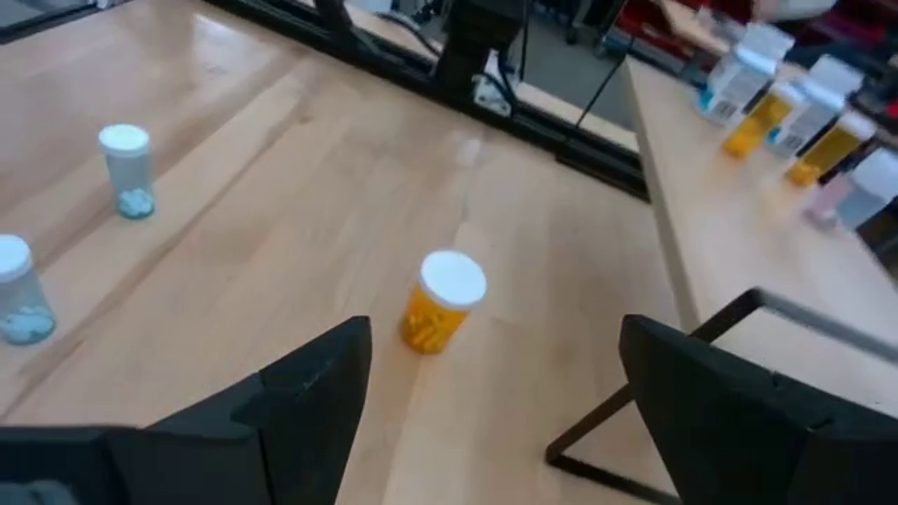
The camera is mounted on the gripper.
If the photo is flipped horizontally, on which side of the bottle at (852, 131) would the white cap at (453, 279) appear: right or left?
right
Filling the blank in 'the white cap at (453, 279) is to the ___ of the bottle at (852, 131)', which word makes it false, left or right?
right
